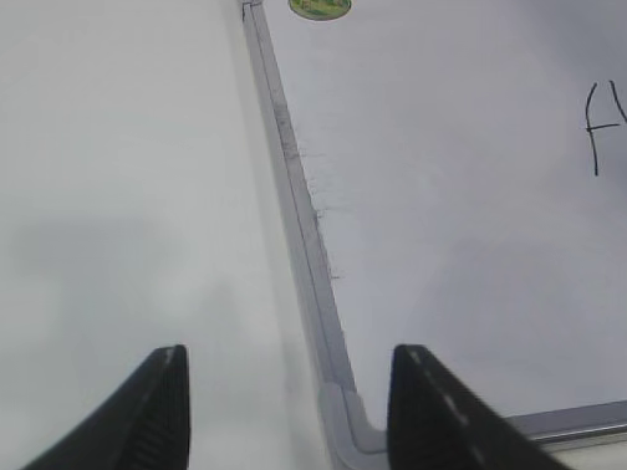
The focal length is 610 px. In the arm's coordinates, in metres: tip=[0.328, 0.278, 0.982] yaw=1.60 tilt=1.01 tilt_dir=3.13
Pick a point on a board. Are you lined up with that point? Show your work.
Board: at (439, 199)
Spot straight below the gripper: below the image
Offset right in the image ≈ 0.113 m
Offset up in the image ≈ 0.209 m
Image right, in the arm's axes = (cos(yaw), sin(yaw)) = (cos(1.60), sin(1.60)) = (-0.029, 1.000)
Image up, in the arm's axes = (-sin(yaw), cos(yaw)) = (-1.000, -0.029)
Move = offset right × image right + offset up × image up = 0.113 × (-0.029, 1.000) + 0.209 × (-1.000, -0.029) = (-0.212, 0.107) m
Goal = tip + move = (0.328, 0.278) + (-0.212, 0.107) = (0.116, 0.385) m
Length of the move = √((-0.212)² + 0.107²) = 0.237 m
Lined up (within 0.02 m)? 0.237 ≥ 0.02, so no
